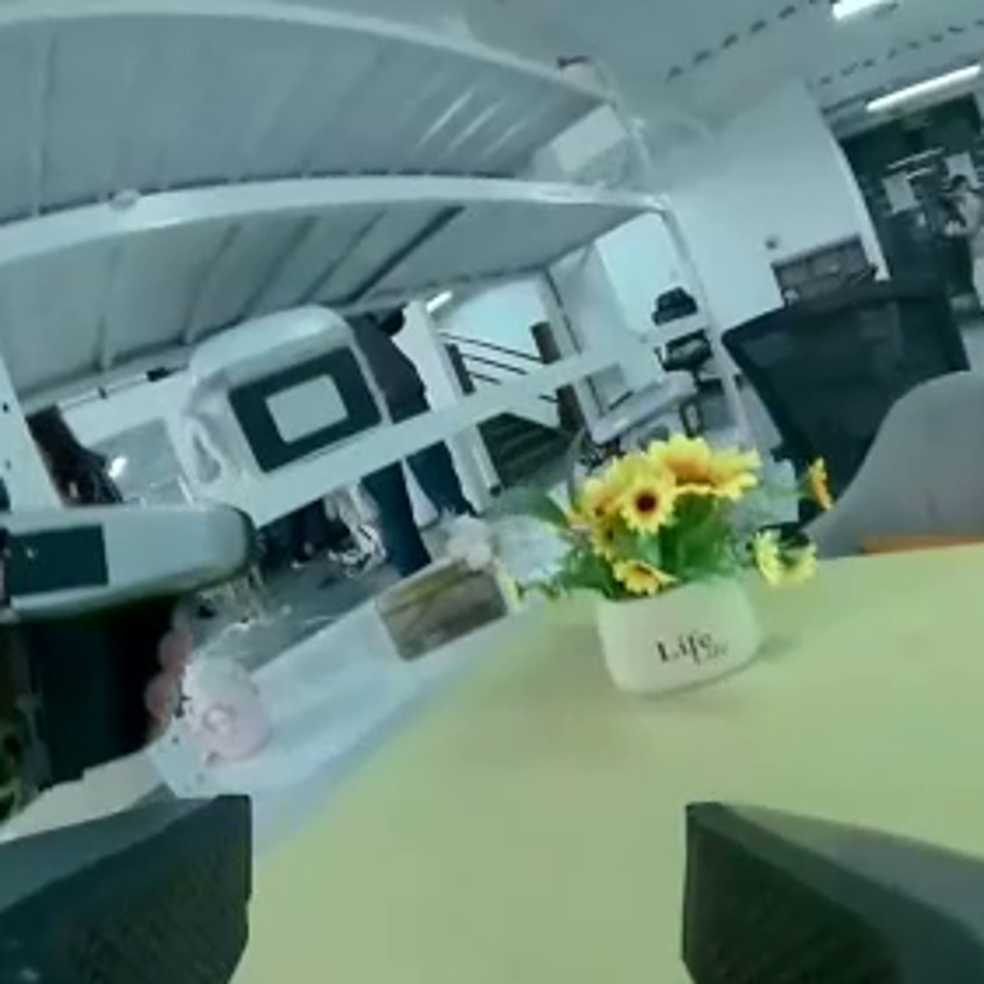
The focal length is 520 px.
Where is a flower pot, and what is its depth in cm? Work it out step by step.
Location: (677, 628)
Opposite edges: (604, 651), (759, 622)
Apparent size = √((759 − 604)² + (651 − 622)²) = 158 px
Physical size ≈ 11.9 cm
Distance = focal length × physical size / apparent size = 520 × 11.9 / 158 = 39.2 cm
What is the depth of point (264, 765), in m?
0.742
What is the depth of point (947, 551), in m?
0.353
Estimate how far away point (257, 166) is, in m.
1.211
